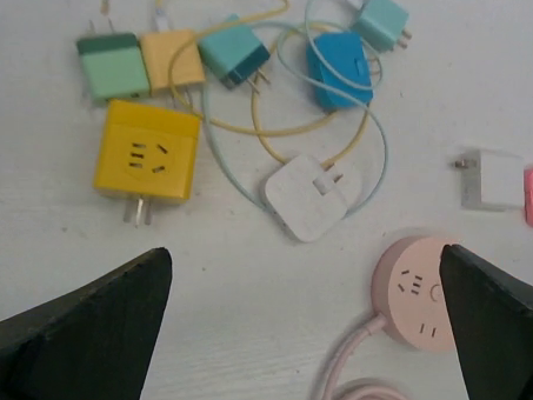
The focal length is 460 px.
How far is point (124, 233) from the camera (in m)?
0.338
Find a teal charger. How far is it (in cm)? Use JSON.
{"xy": [234, 54], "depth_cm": 36.1}
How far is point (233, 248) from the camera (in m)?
0.368
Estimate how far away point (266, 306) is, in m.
0.372
